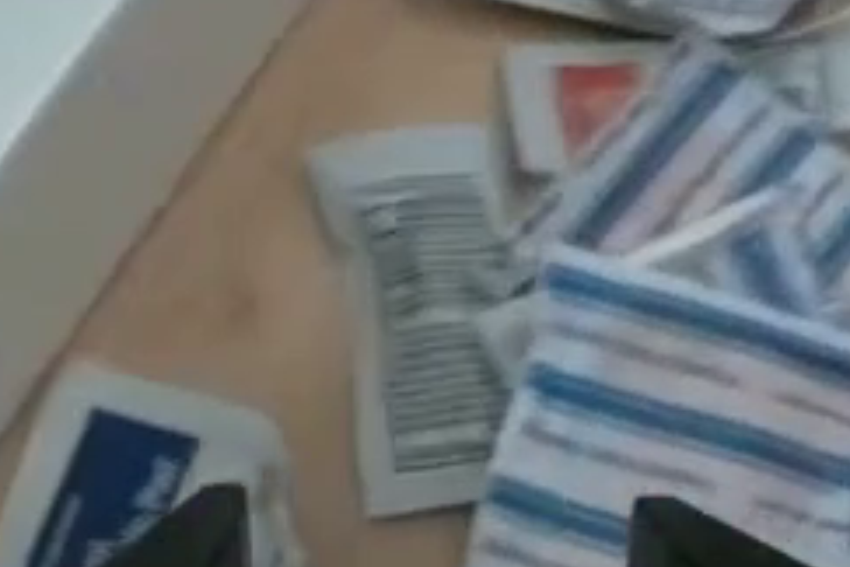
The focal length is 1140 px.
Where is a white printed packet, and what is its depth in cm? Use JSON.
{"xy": [404, 180], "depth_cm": 18.5}
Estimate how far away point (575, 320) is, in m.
0.169
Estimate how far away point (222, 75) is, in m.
0.177
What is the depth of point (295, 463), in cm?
17.4
